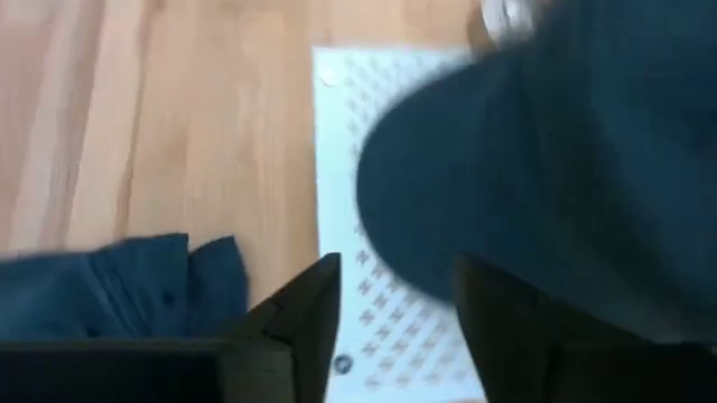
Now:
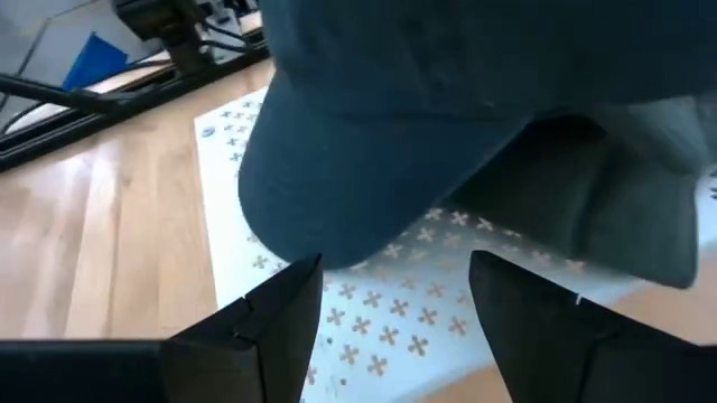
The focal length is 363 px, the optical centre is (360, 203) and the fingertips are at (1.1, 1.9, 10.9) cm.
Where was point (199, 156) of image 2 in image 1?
[316, 106]
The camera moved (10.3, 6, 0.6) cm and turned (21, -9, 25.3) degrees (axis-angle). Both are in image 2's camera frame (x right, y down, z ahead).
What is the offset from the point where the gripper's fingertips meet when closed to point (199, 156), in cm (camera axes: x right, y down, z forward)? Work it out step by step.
In image 1: (316, 106)
Lens distortion: small
Corrected for the turn = (316, 106) rotated by (-21, 9, -25.3) degrees = (365, 253)
Shift in x = 365 - 199 = 166 px
Pixels from centre = 365 - 360 = 5 px
Depth = (focal length · move right - pixels from centre · move ahead) / shift = (363 · 10.3 - 5 · 0.6) / 166 = (3738.9 - 3) / 166 = 3735.9 / 166 = 22.5 cm
Right of the camera = (x - centre x) · depth / focal length = (199 - 360) · 22.5 / 363 = -10.0 cm
Down from the camera = (y - centre y) · depth / focal length = (156 - 203) · 22.5 / 363 = -2.9 cm
Offset = (right, down, depth) - fingertips = (-10.0, -2.9, 22.5) - (1.1, 1.9, 10.9) = (-11.1, -4.8, 11.6) cm
Between the fingers? no
